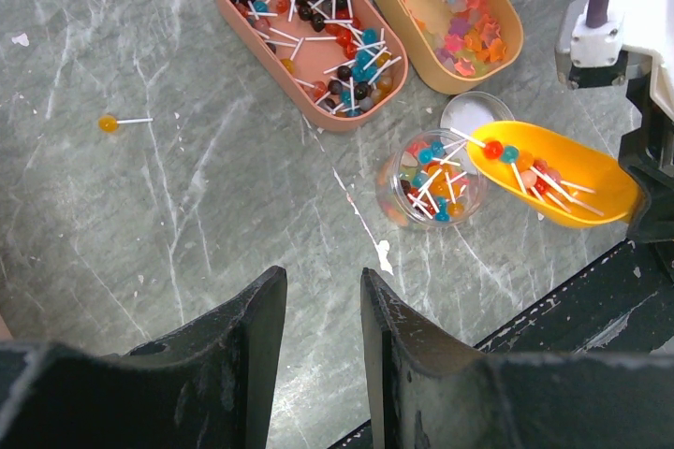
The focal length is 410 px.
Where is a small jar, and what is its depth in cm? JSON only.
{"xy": [420, 208], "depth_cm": 33.6}
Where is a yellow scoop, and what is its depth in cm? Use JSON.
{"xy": [589, 168], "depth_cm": 30.4}
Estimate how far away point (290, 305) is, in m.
0.360
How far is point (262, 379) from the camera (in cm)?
10.7
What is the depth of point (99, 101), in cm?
34.1
